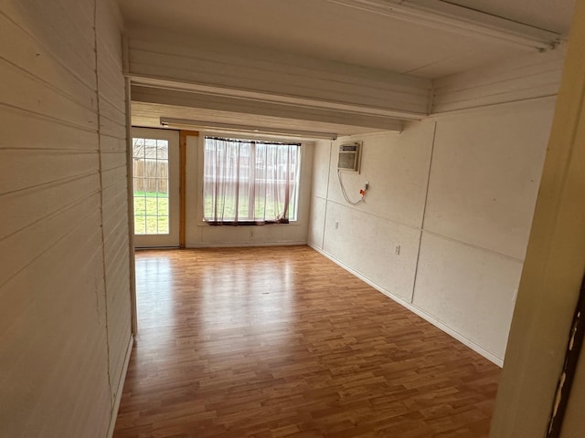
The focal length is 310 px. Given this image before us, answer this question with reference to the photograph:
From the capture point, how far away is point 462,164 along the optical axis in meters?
2.98

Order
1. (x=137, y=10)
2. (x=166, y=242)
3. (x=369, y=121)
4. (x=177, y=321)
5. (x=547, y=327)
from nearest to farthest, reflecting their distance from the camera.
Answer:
(x=547, y=327)
(x=137, y=10)
(x=177, y=321)
(x=369, y=121)
(x=166, y=242)

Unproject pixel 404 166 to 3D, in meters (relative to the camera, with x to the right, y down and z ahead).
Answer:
(1.35, -0.63, 3.76)

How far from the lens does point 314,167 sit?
20.4 ft

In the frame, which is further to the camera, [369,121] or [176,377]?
[369,121]

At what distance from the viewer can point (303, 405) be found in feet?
6.86

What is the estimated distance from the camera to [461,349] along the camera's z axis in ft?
9.49

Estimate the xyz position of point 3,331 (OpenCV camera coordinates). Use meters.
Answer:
(-0.60, 0.24, 0.65)

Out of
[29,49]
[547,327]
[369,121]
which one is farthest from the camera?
[369,121]

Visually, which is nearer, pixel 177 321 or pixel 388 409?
pixel 388 409

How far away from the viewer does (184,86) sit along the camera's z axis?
2.44 metres

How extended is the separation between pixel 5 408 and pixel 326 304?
3252mm

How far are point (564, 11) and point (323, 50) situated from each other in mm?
1492

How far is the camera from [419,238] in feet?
11.6

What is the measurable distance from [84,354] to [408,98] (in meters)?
3.21

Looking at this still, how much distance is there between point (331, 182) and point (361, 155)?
3.34ft

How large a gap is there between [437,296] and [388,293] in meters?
0.79

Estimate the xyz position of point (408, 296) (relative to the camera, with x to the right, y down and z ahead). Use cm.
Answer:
(137, 92, 370)

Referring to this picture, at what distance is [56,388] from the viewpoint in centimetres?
95

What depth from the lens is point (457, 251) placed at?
306cm

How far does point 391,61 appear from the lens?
2.66 metres

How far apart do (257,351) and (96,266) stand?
5.33ft

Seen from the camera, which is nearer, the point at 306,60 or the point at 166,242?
the point at 306,60
